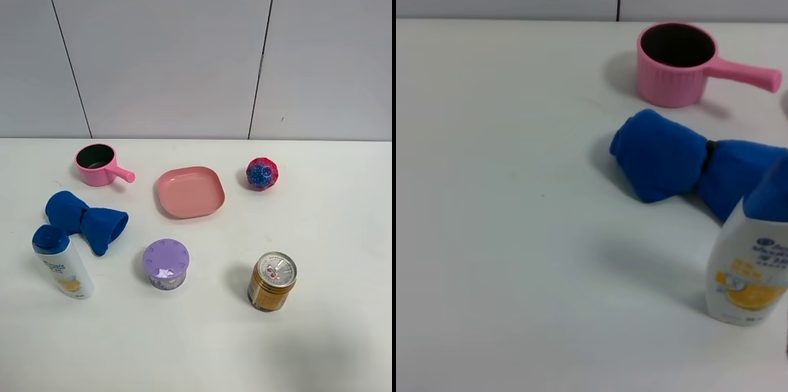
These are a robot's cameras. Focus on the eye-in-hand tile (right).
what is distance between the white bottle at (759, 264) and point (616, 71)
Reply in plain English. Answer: Between the white bottle at (759, 264) and point (616, 71), the distance is 36.5cm.
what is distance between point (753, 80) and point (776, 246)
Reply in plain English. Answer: Between point (753, 80) and point (776, 246), the distance is 26.5cm.
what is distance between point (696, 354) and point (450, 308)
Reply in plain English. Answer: Between point (696, 354) and point (450, 308), the distance is 19.9cm.
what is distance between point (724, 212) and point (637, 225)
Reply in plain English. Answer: Between point (724, 212) and point (637, 225), the distance is 8.2cm.
